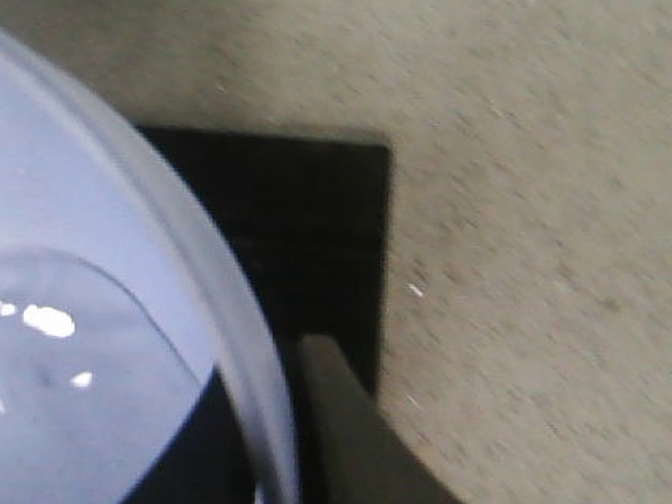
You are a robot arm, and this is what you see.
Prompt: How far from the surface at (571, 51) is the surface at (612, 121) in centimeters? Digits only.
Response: 3.7

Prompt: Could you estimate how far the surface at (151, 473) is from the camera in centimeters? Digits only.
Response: 8.0

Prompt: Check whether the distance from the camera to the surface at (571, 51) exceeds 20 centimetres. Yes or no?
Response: yes

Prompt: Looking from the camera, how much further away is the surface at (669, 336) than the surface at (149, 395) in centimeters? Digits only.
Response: 17.1

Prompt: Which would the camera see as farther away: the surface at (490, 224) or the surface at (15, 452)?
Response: surface at (490, 224)

